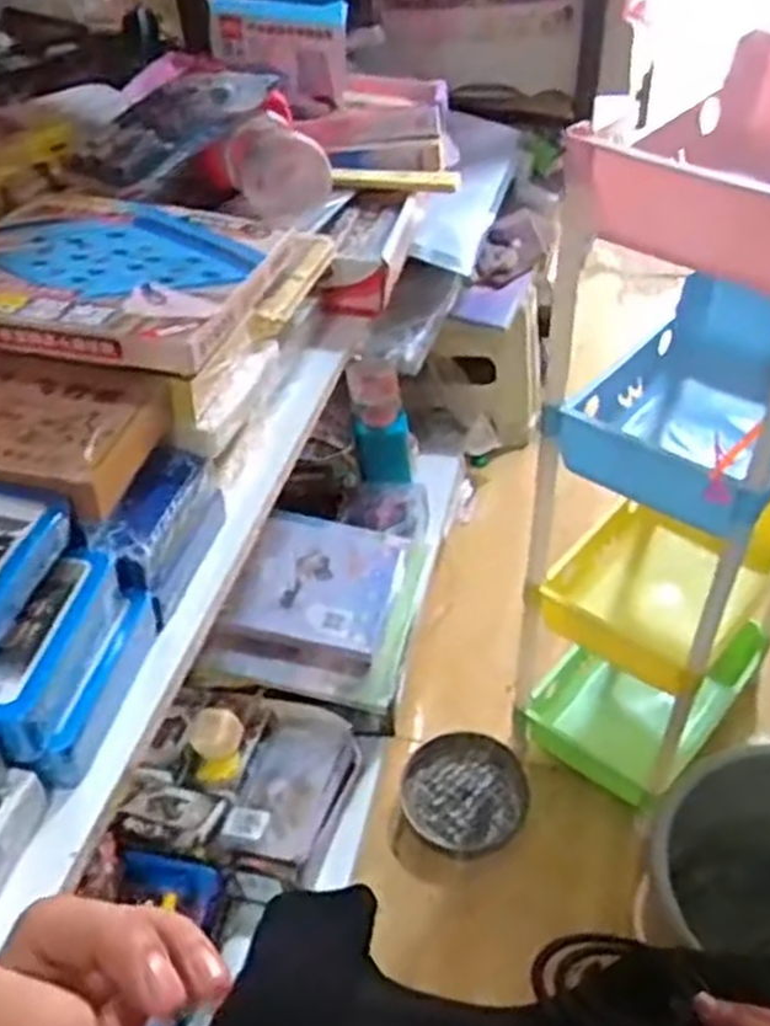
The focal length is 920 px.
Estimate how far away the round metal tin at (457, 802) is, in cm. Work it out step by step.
Endpoints: (399, 794), (530, 794)
True size ≈ 15.1 cm
Size in the image = 530 - 399 = 131 px
Depth = focal length · true size / size in the image = 920 · 15.1 / 131 = 106.0 cm
